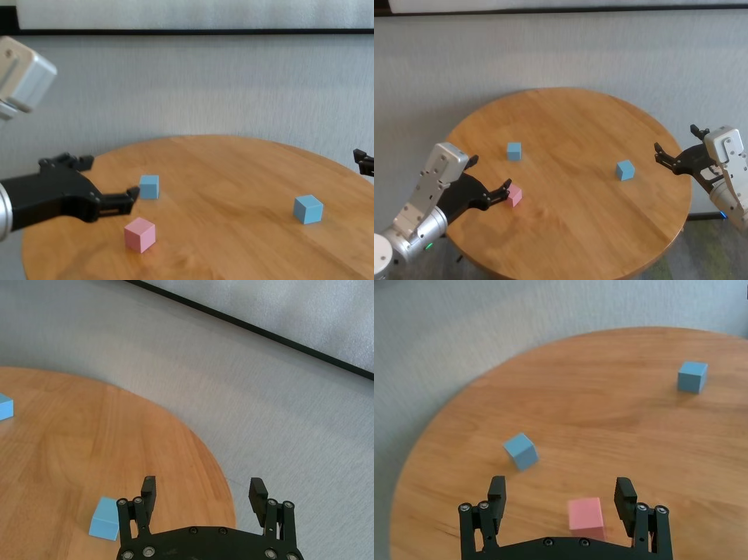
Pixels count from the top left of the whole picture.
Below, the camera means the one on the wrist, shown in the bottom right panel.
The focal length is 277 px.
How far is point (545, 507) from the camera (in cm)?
30.5
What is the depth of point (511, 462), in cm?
37.0
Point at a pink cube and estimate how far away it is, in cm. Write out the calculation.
Pixel: (587, 516)
Endpoints: (568, 520), (602, 518)
Apparent size = √((602 − 568)² + (520 − 518)²) = 34 px
Physical size ≈ 3.1 cm
Depth = focal length × physical size ÷ apparent size = 277 × 3.1 ÷ 34 = 25.3 cm
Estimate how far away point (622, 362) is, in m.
0.487
